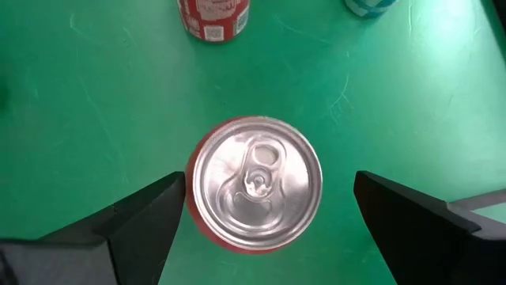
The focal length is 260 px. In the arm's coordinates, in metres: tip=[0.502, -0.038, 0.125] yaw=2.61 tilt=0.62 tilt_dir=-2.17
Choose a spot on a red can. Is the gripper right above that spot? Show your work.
Red can: at (257, 182)
Where the gripper would land: (276, 184)
Gap right in the picture ≈ -0.008 m
Gap up in the picture ≈ 0.000 m
Picture right, in the arm's axes = (cos(yaw), sin(yaw)) = (cos(2.61), sin(2.61)) = (-0.862, 0.507)
Picture up, in the arm's axes = (-sin(yaw), cos(yaw)) = (-0.507, -0.862)
Move = gap right * picture right + gap up * picture up = -0.008 * (-0.862, 0.507) + 0.000 * (-0.507, -0.862) = (0.007, -0.004) m
Goal = tip + move = (0.502, -0.038) + (0.007, -0.004) = (0.509, -0.042) m
Length of the move = sqrt(0.007^2 + (-0.004)^2) = 0.008 m
Lined up (within 0.02 m)? 0.008 < 0.02, so yes
